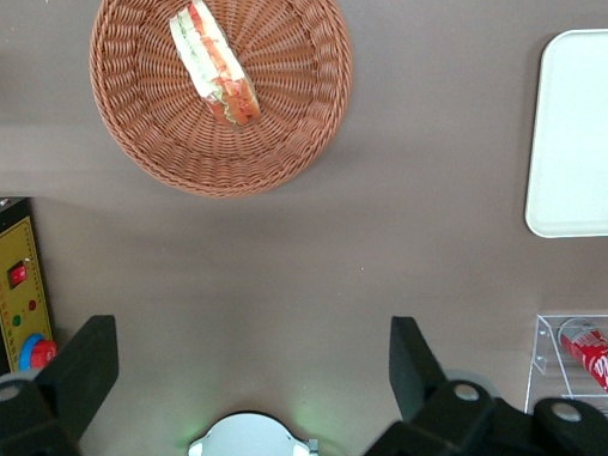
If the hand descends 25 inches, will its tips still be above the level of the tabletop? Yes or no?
no
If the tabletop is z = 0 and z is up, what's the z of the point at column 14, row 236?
2.2 inches
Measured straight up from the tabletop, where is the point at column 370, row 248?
0.0 inches
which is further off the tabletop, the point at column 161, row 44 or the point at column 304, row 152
the point at column 304, row 152
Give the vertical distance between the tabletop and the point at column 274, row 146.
0.6 inches
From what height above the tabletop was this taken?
23.0 inches
